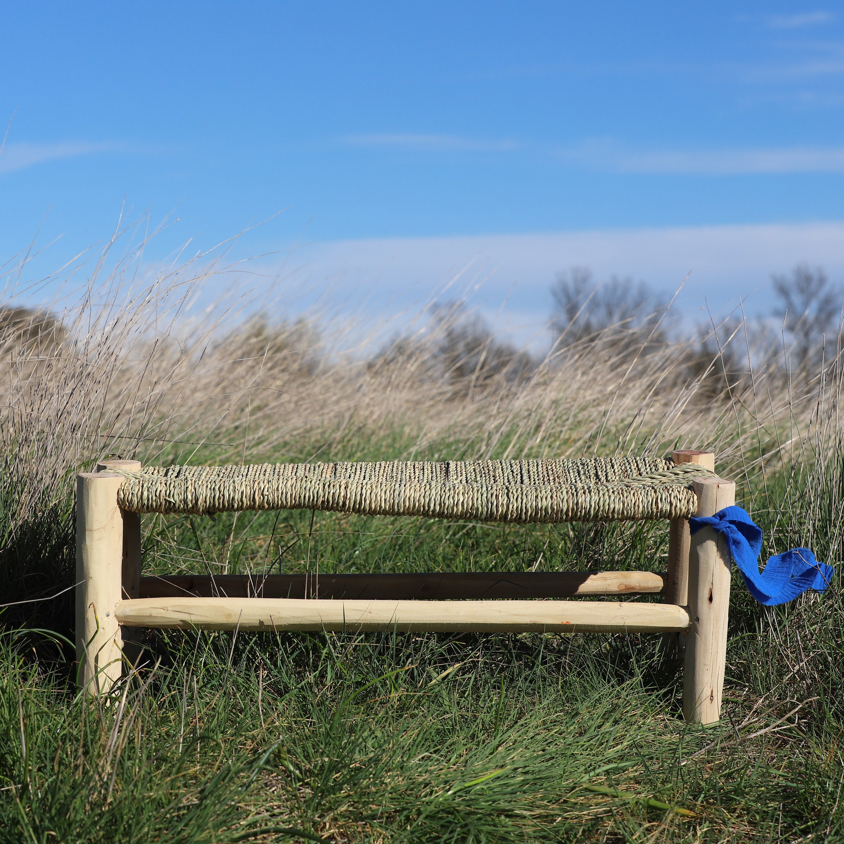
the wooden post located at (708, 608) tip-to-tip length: 1.3 feet
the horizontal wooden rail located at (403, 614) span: 3.1 feet
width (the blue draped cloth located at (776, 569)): 0.3 feet
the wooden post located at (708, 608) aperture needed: 0.2 feet
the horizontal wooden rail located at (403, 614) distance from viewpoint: 6.6 feet
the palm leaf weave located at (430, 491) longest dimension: 3.2 feet
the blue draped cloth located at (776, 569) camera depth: 7.1 feet
